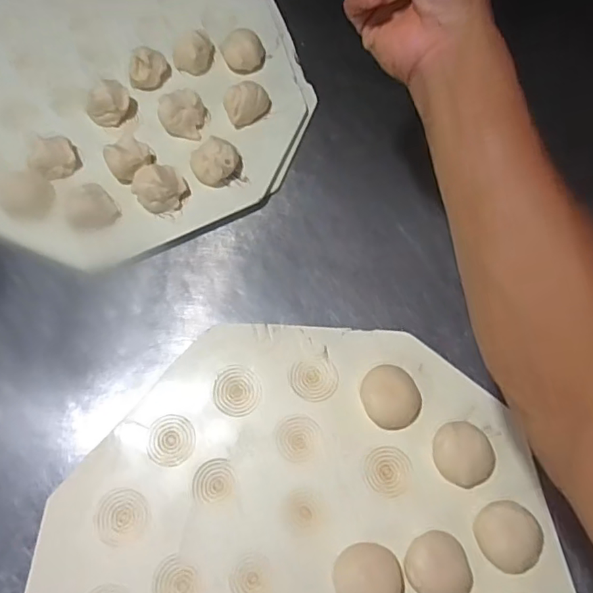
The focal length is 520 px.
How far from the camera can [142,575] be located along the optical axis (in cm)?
41.4

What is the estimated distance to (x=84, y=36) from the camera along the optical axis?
593 mm

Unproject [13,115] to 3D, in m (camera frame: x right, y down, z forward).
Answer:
(-0.305, -0.194, 0.544)

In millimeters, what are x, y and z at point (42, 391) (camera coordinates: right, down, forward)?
(-230, 86, 466)

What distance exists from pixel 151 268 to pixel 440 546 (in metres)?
0.357

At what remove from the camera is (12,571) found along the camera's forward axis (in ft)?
1.355

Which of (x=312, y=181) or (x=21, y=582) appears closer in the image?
(x=21, y=582)

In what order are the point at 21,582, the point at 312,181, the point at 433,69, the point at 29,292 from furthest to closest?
the point at 312,181 → the point at 29,292 → the point at 21,582 → the point at 433,69

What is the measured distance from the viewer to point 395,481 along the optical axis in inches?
17.33

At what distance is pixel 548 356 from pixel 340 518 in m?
0.230

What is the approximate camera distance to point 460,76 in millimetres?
320

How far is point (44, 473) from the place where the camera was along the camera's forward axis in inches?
17.33

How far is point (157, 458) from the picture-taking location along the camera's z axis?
44.3 cm

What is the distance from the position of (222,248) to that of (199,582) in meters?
0.297

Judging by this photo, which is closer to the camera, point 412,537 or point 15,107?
point 412,537

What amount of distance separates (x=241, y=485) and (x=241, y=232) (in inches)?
9.59

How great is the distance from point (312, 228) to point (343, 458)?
229mm

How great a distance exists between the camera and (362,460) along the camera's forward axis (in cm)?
44.9

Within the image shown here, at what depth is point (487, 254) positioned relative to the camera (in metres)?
0.311

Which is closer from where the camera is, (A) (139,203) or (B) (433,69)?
(B) (433,69)

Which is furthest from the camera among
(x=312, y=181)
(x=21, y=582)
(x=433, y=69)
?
(x=312, y=181)

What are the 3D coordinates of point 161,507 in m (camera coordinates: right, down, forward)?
(-0.111, 0.174, 0.431)

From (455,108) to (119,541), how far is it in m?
0.408
